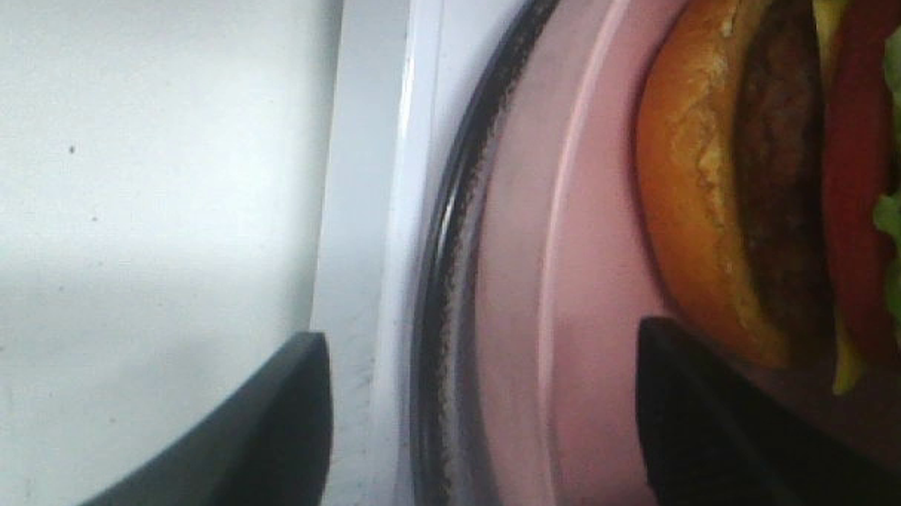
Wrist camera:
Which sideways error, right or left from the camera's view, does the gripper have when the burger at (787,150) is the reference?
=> Left.
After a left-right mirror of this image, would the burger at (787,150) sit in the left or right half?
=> Left.
